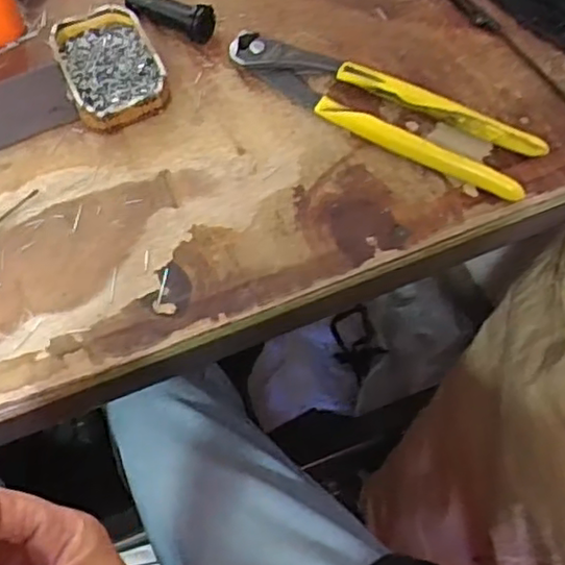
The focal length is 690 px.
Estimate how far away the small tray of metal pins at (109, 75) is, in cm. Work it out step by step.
Edge pixels: (88, 13), (135, 121)
True size across the view ≈ 7.8 cm
Size in pixels = √((135 - 88)² + (121 - 13)²) = 118 px
Depth = focal length × true size / size in pixels = 690 × 7.8 / 118 = 45.6 cm
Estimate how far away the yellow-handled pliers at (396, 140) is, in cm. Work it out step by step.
Edge pixels: (239, 32), (535, 157)
True size across the view ≈ 20.1 cm
Size in pixels = √((535 - 239)² + (157 - 32)²) = 321 px
Depth = focal length × true size / size in pixels = 690 × 20.1 / 321 = 43.2 cm
